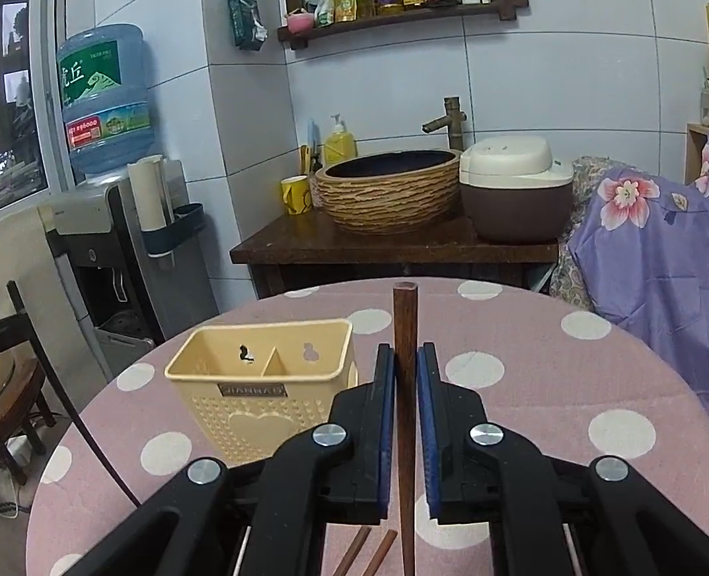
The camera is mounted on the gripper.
The spot at 458,358 lies at roughly 19 in from the camera.
From the lens, the spot at 367,159 is about 45 in away.
Comparing the spot at 663,487 and the spot at 106,408, the more distant object is the spot at 106,408.
